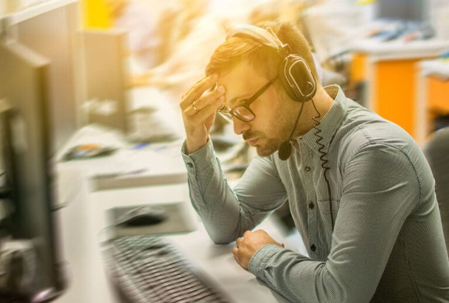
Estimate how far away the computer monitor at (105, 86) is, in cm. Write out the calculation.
Opposite edges: (104, 30), (107, 126)
Actual span ~ 26.3 cm
Span in pixels = sqrt((107 - 104)**2 + (126 - 30)**2) = 96 px
Focal length ~ 1100 px
Depth = focal length * actual span / span in pixels = 1100 * 26.3 / 96 = 301.4 cm
